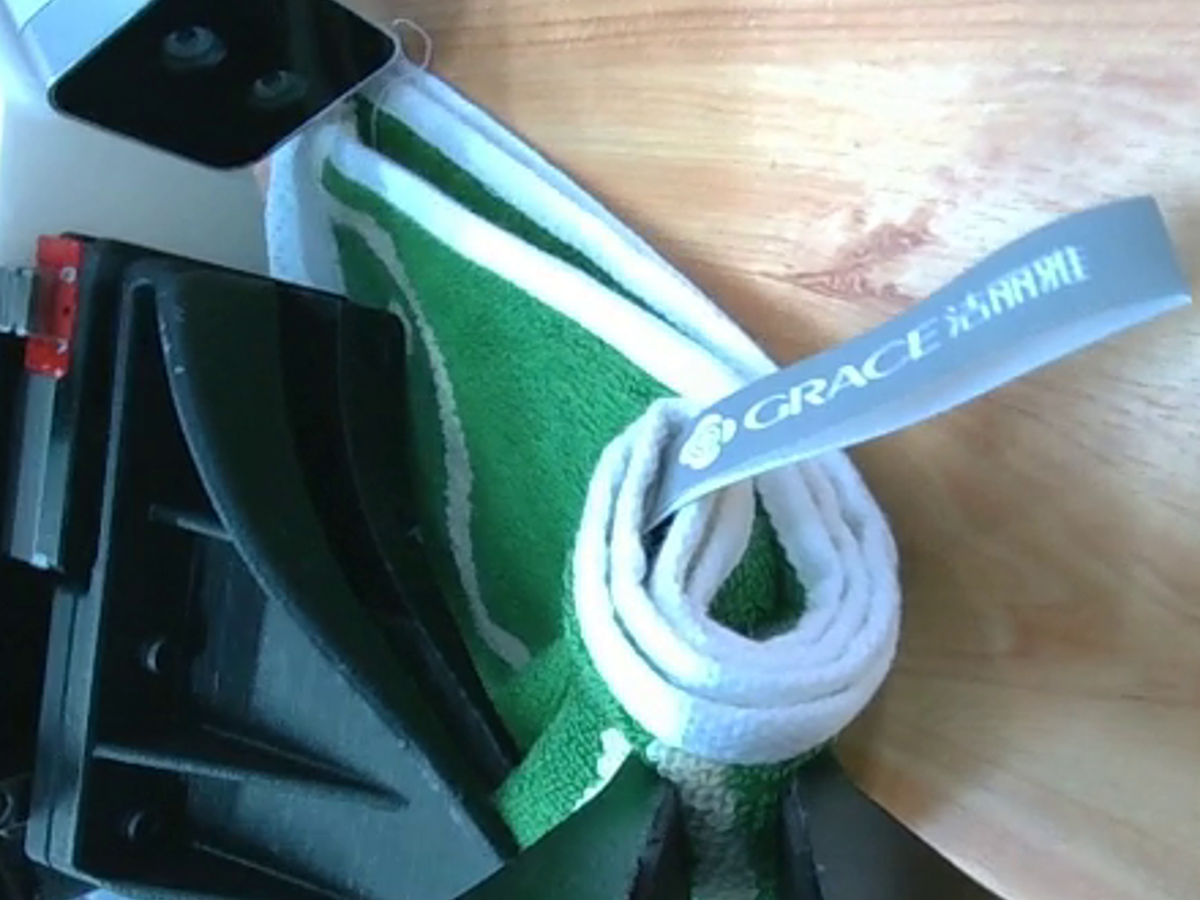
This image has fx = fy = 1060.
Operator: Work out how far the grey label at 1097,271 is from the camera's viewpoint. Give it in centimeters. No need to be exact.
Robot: approx. 11 cm
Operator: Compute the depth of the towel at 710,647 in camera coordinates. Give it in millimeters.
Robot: approx. 120 mm
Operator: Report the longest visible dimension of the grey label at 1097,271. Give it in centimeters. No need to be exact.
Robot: approx. 6 cm
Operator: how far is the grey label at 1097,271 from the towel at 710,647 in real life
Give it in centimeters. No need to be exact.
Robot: approx. 6 cm
